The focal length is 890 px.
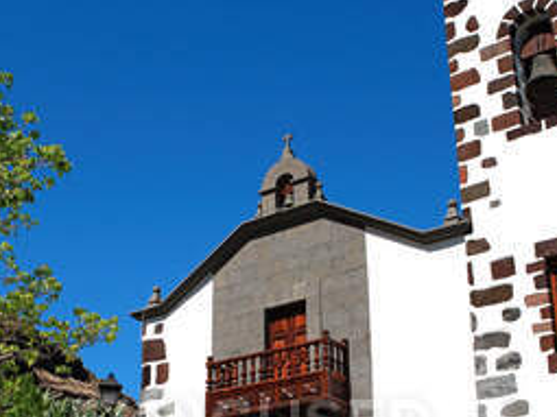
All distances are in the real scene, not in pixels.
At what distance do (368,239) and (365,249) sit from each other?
0.17m

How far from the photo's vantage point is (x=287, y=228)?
529 inches

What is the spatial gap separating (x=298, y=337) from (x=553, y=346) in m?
3.72

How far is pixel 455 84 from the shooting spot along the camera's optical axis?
12.7 metres

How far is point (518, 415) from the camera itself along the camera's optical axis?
1037cm

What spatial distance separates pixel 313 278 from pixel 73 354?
14.0ft

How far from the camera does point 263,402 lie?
11.7m

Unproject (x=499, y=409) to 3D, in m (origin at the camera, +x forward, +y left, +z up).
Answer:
(10.53, -2.63, -2.40)

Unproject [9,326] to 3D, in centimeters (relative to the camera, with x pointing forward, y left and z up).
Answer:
(958, 293, -129)

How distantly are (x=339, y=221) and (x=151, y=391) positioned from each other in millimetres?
3902

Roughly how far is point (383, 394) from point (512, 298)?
2079mm

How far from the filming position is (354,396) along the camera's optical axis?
11745 mm

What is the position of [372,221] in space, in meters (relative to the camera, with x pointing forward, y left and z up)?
(12.56, -1.31, -0.20)

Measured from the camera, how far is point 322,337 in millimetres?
11770

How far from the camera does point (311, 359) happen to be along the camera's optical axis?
1200 centimetres

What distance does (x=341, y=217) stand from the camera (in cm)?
1296

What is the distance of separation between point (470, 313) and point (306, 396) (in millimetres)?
2340

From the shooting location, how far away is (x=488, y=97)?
12.3 metres
